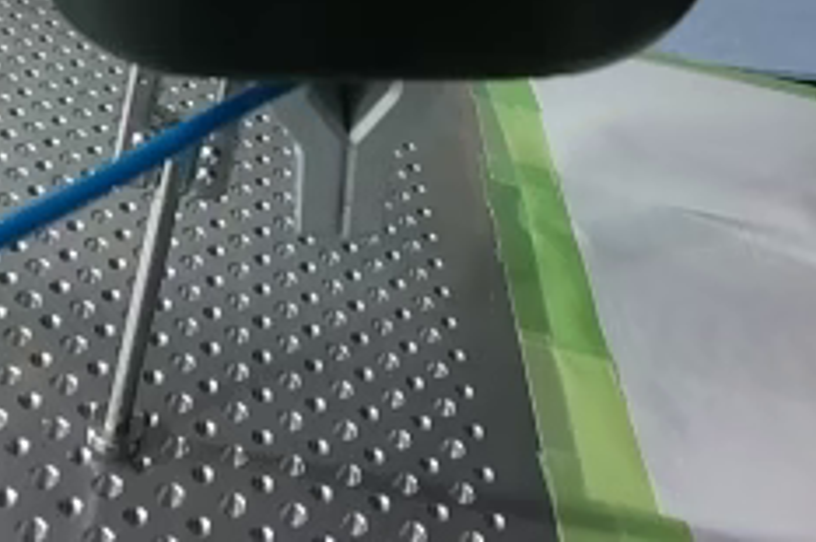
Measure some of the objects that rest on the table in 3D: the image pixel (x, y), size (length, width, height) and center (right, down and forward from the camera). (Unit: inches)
1. metal rod: [117, 428]; [0.3, 0.3, 4.2]; [-3.2, 0.7, 12.5] in

